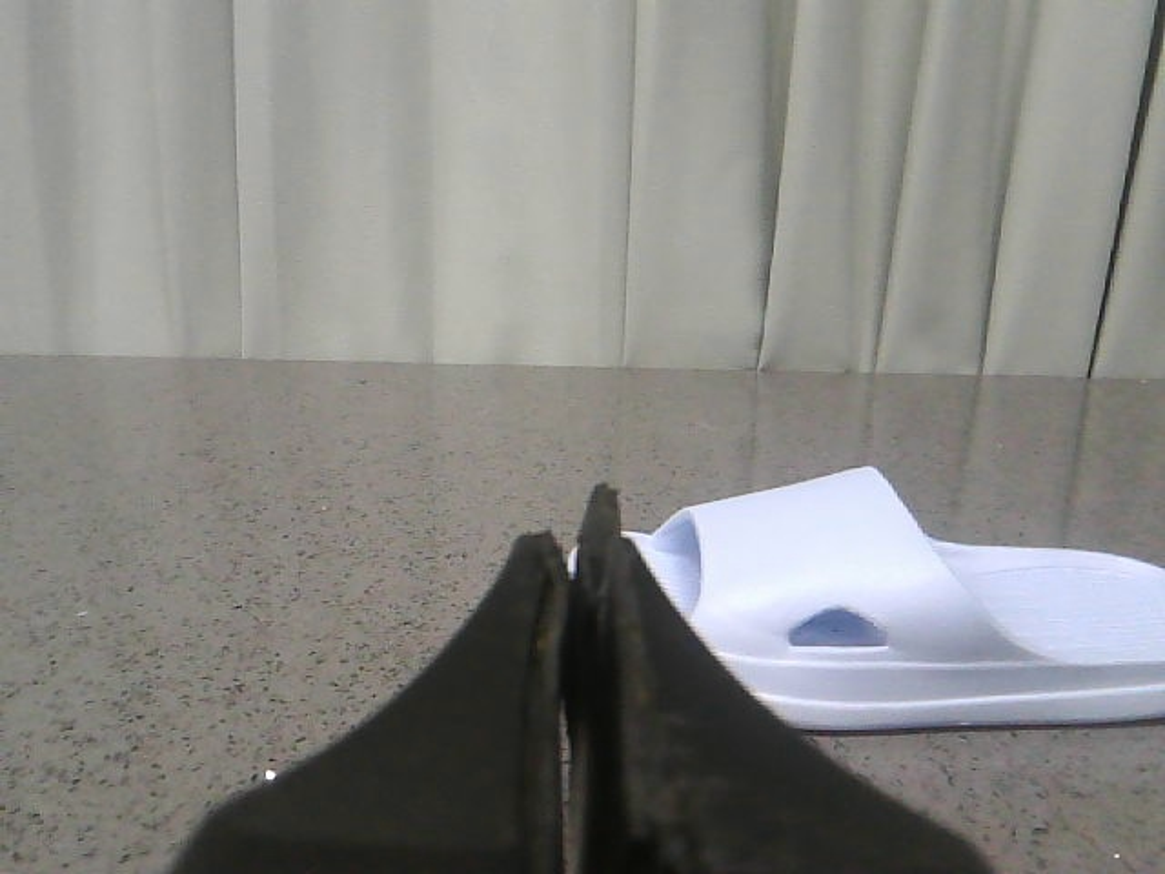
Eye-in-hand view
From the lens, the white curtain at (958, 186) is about 745 mm away.
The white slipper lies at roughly 294 mm from the camera.
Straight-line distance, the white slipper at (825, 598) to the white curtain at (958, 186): 561 mm.
